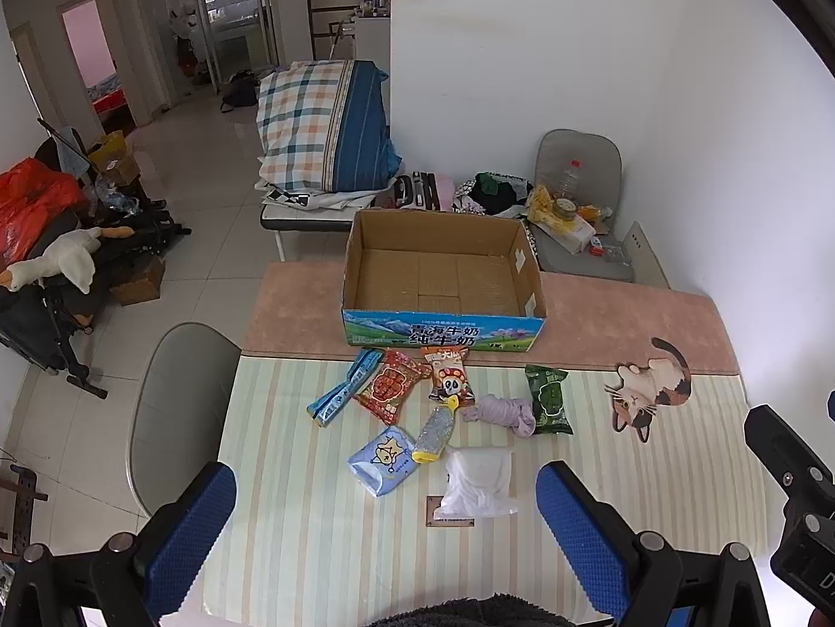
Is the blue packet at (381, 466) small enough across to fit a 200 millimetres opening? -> Yes
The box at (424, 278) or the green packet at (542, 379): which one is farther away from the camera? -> The box
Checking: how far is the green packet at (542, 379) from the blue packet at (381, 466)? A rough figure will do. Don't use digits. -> Three hundred eleven millimetres
